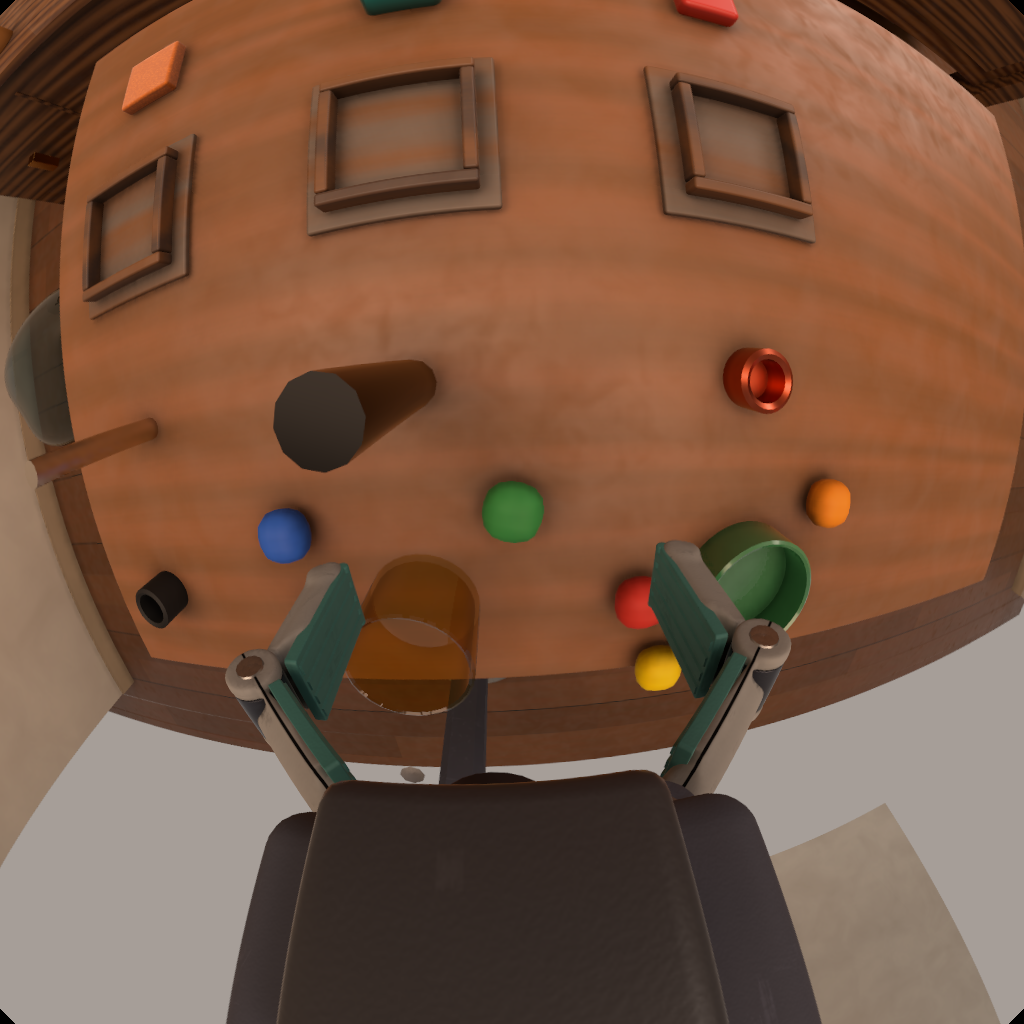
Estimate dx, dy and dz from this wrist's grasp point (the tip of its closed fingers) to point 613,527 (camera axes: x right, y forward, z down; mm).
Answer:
(65, 125, -13)

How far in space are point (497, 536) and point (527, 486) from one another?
3.1 centimetres

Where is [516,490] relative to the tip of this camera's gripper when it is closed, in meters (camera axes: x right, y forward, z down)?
(0.005, 0.091, -0.034)

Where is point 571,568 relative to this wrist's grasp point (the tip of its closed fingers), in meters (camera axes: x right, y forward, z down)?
(0.040, 0.135, 0.013)

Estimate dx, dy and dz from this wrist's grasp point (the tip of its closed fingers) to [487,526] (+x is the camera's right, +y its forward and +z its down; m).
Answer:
(-0.010, 0.097, -0.015)

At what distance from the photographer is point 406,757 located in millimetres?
1473

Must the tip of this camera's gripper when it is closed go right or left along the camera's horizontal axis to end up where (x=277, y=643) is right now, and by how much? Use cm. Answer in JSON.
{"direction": "left", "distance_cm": 5.7}

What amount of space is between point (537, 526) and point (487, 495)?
3.2cm

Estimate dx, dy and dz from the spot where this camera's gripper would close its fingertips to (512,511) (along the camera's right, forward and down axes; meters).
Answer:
(0.003, 0.088, -0.023)

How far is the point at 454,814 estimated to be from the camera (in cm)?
2.9

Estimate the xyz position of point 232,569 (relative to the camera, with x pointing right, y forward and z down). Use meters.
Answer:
(-0.203, 0.265, 0.042)

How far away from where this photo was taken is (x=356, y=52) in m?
0.142

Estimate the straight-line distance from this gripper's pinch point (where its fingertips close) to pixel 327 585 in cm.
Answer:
5.4

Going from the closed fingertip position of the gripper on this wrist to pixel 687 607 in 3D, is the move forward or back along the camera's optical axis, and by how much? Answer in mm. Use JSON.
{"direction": "back", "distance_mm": 29}

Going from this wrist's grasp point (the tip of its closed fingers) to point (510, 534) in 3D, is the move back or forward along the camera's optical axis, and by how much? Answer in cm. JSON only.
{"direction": "forward", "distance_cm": 9.4}

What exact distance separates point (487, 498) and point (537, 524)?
0.099ft

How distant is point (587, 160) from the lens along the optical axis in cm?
18.1

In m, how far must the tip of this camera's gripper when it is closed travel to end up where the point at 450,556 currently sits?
0.134

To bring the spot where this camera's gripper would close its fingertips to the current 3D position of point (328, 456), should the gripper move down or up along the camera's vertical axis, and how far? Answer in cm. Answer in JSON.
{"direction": "up", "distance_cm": 3.8}

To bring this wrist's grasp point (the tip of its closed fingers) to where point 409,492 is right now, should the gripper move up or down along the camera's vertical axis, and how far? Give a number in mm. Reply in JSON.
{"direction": "up", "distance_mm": 34}
